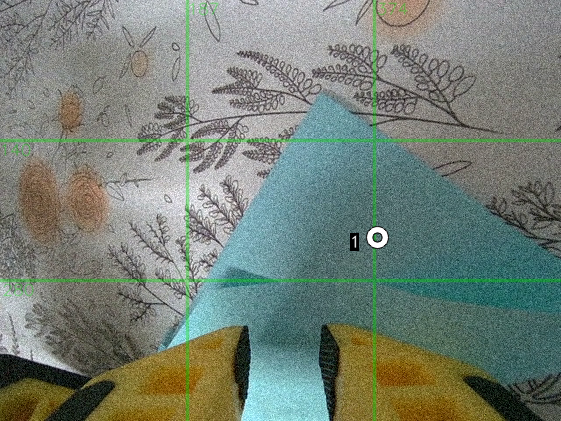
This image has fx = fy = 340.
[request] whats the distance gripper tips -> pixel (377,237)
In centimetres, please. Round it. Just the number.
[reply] 4
